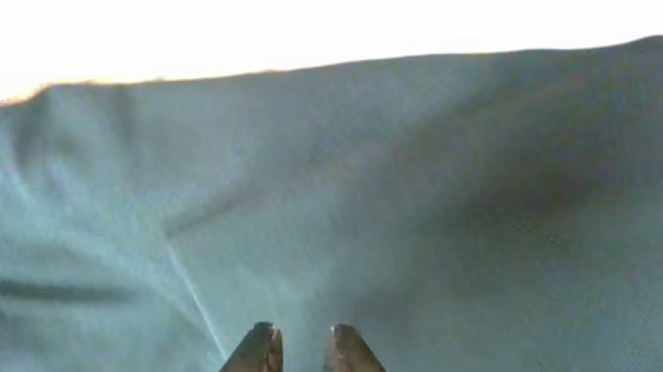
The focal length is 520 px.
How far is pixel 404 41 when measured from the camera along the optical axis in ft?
0.57

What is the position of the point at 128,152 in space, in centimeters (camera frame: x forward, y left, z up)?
(20.1, 8.1, 1.3)

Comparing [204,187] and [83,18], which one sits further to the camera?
[83,18]

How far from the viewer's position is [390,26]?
0.570 feet

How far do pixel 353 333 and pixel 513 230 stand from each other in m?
0.09

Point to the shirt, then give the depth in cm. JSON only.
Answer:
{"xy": [432, 165], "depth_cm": 16.5}

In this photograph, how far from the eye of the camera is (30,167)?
20.9 centimetres

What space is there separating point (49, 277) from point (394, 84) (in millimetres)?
169

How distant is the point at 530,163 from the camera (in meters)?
0.16

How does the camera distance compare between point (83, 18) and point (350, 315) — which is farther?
point (83, 18)

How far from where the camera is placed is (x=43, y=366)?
21.9 cm

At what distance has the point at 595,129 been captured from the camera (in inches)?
6.01

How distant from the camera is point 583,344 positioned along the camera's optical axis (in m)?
0.15

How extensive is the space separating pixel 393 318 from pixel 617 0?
0.385 feet

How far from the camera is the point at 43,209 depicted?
0.679 feet

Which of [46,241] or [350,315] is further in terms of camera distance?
[46,241]

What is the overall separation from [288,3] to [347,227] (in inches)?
3.29

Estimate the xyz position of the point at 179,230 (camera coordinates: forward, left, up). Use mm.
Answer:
(191, 57, -17)
